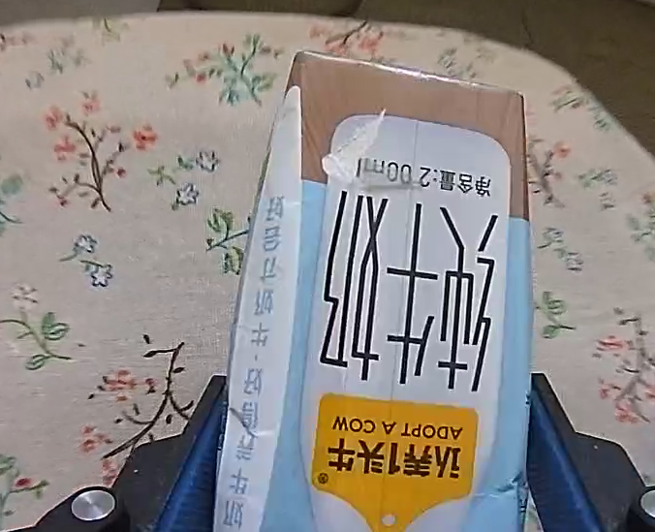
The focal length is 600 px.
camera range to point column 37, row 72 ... 25.2 centimeters.
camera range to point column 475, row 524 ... 8.8 centimeters.
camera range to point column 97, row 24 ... 26.7 centimeters.
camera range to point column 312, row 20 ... 29.0 centimeters.
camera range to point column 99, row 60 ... 25.7 centimeters.
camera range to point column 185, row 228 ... 22.7 centimeters.
